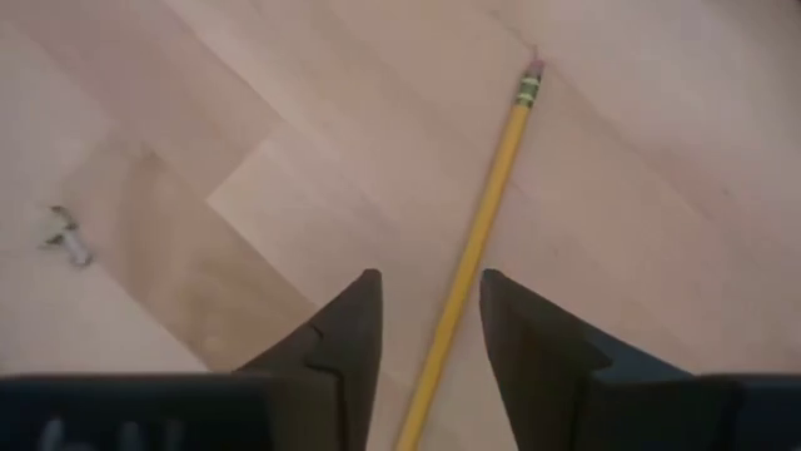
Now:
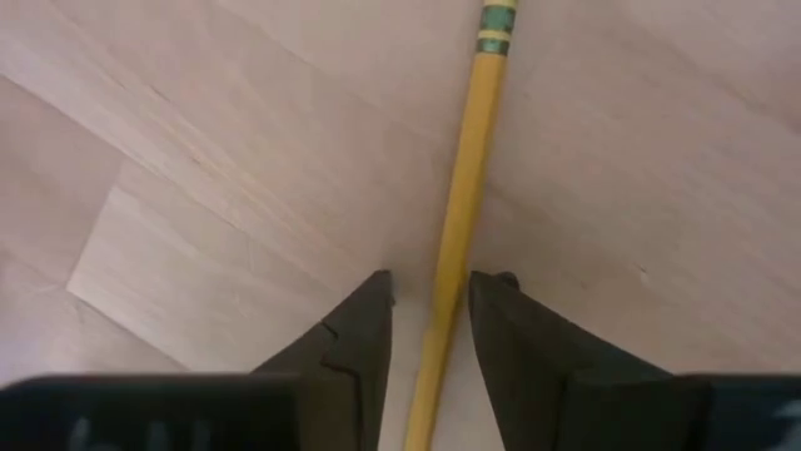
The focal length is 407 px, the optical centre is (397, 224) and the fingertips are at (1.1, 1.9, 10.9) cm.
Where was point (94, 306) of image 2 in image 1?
[222, 216]
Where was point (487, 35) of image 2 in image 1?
[522, 96]
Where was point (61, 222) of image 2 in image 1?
[219, 154]
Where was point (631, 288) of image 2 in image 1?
[585, 261]
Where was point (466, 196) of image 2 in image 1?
[492, 201]
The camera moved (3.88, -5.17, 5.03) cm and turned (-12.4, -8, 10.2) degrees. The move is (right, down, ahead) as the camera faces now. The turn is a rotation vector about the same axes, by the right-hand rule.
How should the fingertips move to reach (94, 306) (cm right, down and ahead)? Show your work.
Match in image 1: (222, 216)
Lens distortion: small
Without the rotation = (222, 216) rotated by (12.4, 8, -10.2) degrees = (277, 155)
Disparity in x = 277 − 94 = 183 px
Pixels from centre = 277 − 397 = -120 px
Depth = (focal length × move right − pixels from centre × move ahead) ÷ disparity = (407 × 3.88 − (-120) × 5.03) ÷ 183 = (1579.16 − (-603.6)) ÷ 183 = 2182.76 ÷ 183 = 11.9 cm
Right of the camera = (x − centre x) × depth ÷ focal length = (94 − 397) × 11.9 ÷ 407 = -8.9 cm
Down from the camera = (y − centre y) × depth ÷ focal length = (306 − 224) × 11.9 ÷ 407 = 2.4 cm
From the fingertips = (right, down, depth) − fingertips = (-8.9, 2.4, 11.9) − (1.1, 1.9, 10.9) = (-10.0, 0.5, 1.0) cm
Would closing now pinch that exact spot? no
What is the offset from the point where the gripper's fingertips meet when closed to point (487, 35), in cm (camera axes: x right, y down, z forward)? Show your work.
Match in image 1: (522, 96)
Lens distortion: small
Without the rotation = (522, 96) rotated by (12.4, 8, -10.2) degrees = (567, -50)
Disparity in y = -50 − 35 = -85 px
Pixels from centre = -50 − 224 = -274 px
Depth = (focal length × move down − pixels from centre × move ahead) ÷ disparity = (407 × (-5.17) − (-274) × 5.03) ÷ (-85) = (-2104.19 − (-1378.22)) ÷ (-85) = -725.97 ÷ (-85) = 8.5 cm
Right of the camera = (x − centre x) × depth ÷ focal length = (487 − 397) × 8.5 ÷ 407 = 1.9 cm
Down from the camera = (y − centre y) × depth ÷ focal length = (35 − 224) × 8.5 ÷ 407 = -3.9 cm
From the fingertips = (right, down, depth) − fingertips = (1.9, -3.9, 8.5) − (1.1, 1.9, 10.9) = (0.8, -5.8, -2.4) cm
Would closing now pinch that exact spot? no
